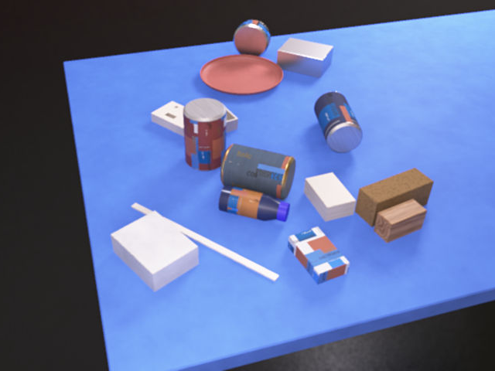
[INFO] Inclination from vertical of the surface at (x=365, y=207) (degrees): 0
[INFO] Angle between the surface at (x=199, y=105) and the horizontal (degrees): 0
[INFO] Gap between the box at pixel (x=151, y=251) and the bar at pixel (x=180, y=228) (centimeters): 1.3
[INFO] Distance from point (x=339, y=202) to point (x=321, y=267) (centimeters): 13.6
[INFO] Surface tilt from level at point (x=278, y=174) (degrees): 47
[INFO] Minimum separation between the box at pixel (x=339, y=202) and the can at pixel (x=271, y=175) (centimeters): 2.1
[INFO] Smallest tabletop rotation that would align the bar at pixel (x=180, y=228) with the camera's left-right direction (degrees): 33
